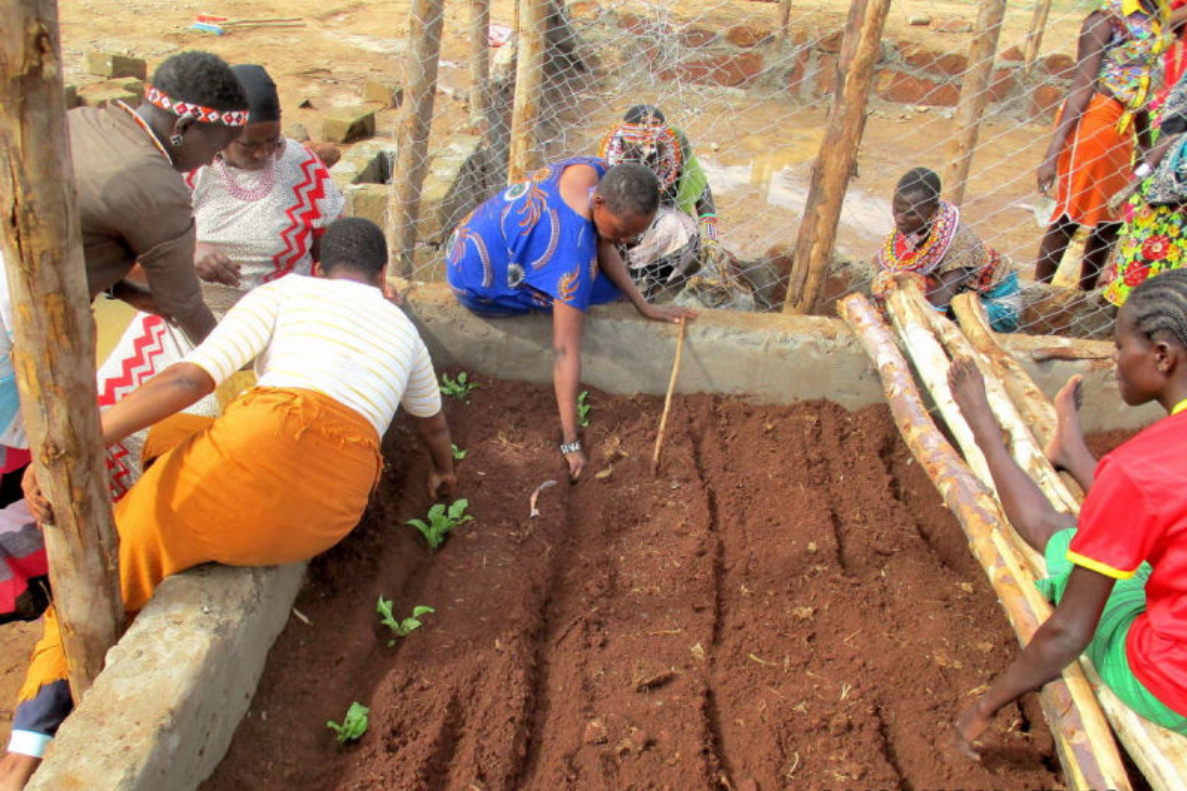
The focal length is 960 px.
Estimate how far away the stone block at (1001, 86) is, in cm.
969.5
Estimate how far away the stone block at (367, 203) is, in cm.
571.3
